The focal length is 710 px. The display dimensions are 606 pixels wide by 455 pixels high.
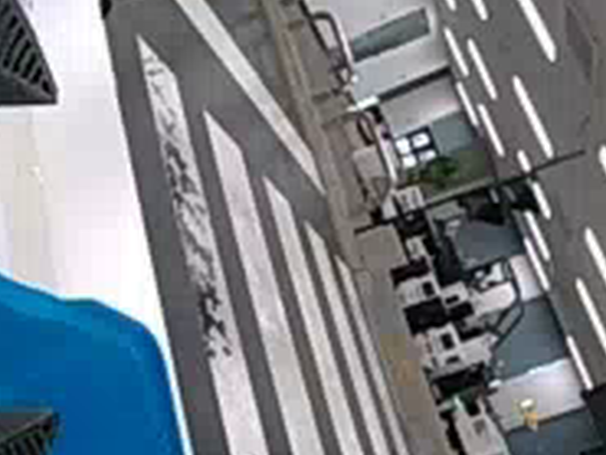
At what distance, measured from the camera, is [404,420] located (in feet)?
22.117

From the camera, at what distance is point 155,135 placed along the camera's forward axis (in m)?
3.132

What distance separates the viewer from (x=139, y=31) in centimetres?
349.4

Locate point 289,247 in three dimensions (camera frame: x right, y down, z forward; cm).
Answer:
(-8.9, 13.3, 472.2)

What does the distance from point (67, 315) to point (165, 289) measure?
2.278 meters

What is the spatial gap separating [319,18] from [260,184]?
14.903 ft

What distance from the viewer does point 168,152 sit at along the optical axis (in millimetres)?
3199

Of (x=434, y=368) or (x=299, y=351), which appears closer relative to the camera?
(x=299, y=351)

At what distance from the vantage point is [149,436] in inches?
15.98

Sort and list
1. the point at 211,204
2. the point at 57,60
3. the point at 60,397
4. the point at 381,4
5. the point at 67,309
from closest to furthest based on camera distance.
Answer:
the point at 67,309 → the point at 60,397 → the point at 57,60 → the point at 211,204 → the point at 381,4

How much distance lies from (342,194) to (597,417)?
5890 millimetres

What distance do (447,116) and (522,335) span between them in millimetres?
3603

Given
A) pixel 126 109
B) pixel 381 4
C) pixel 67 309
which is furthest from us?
pixel 381 4

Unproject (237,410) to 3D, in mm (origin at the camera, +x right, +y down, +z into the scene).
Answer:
(-261, 730, 2803)

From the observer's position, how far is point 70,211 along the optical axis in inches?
22.06

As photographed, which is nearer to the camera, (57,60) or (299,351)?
(57,60)

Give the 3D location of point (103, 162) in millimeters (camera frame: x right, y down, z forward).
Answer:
(-183, -60, 652)

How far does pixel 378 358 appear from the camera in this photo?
6.614 m

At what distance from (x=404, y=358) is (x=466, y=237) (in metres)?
2.731

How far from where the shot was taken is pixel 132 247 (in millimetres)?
643

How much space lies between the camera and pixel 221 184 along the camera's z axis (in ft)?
12.312

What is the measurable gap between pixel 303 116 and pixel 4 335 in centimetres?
708.1

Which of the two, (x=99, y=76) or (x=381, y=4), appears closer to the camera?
(x=99, y=76)
